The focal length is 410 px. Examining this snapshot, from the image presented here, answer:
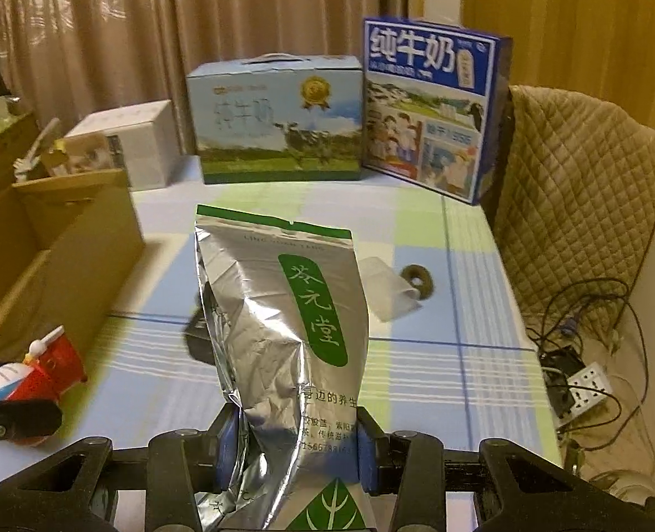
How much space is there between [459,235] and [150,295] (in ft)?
1.433

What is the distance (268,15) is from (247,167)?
3.420 feet

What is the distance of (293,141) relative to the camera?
2.190 ft

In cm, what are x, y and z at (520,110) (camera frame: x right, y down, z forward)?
(33.9, -28.0, 63.4)

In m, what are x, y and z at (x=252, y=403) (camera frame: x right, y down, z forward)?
(-0.023, 0.042, 0.122)

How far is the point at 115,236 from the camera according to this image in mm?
475

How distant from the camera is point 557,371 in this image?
72.5 centimetres

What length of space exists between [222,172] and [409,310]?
0.418 m

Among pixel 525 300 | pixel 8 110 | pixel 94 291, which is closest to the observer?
pixel 94 291

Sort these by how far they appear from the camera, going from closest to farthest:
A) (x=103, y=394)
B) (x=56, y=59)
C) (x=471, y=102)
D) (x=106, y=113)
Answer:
(x=103, y=394) < (x=471, y=102) < (x=106, y=113) < (x=56, y=59)

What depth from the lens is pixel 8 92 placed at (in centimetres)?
148.3

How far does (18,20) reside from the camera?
4.166 ft

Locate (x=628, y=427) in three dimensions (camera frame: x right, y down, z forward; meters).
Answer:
(0.651, 0.312, 0.658)

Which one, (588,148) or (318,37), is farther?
(318,37)

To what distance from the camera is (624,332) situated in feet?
2.693

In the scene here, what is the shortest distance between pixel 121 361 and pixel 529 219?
0.732 m

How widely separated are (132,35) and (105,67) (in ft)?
0.651

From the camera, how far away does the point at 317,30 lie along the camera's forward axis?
135.7cm

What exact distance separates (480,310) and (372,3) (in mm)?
1235

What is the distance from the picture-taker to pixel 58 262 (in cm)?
35.3

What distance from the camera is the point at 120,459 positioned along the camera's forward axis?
0.253 feet

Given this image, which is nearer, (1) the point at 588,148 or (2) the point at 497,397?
(2) the point at 497,397
